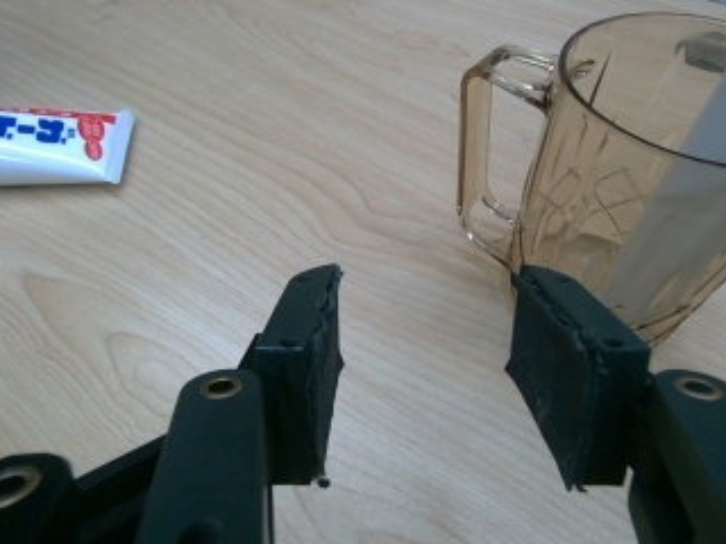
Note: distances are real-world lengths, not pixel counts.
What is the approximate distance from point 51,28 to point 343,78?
0.747 feet

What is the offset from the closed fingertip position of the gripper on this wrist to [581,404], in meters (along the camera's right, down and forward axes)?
(0.019, 0.014, -0.039)

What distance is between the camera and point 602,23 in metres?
0.151

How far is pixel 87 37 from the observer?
14.11 inches

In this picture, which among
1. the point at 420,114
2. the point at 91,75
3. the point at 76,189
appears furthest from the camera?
the point at 91,75

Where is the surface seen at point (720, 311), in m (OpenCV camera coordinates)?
(0.150, 0.017, 0.200)

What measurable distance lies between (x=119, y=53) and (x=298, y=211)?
8.14 inches

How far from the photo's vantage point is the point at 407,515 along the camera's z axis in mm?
157

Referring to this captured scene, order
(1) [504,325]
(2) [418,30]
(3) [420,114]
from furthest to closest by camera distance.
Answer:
(2) [418,30], (3) [420,114], (1) [504,325]

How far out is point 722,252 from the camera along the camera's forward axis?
5.25 inches

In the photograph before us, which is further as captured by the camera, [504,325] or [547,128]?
[504,325]

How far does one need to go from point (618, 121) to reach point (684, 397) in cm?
14.6

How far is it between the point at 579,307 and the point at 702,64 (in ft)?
0.413

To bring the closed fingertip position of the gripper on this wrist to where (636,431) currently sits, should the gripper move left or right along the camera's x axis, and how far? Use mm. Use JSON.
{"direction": "right", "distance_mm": 26}

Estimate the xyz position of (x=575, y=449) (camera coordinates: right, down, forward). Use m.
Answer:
(0.033, 0.028, 0.076)

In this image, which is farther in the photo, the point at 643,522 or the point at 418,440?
the point at 418,440

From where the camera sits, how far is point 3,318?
0.209 metres

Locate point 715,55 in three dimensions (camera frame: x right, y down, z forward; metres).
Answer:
(0.112, -0.069, 0.151)

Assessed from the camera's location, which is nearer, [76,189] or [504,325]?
[504,325]

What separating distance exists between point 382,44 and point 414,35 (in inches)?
1.02

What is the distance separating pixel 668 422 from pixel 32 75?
39.5 cm

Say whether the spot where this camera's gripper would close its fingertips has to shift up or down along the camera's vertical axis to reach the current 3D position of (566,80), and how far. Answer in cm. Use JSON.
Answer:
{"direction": "up", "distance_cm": 5.8}

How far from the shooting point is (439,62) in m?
0.326

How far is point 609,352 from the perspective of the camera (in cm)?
6.9

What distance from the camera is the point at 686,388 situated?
0.215 feet

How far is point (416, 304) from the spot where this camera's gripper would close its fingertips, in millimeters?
96

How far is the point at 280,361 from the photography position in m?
0.072
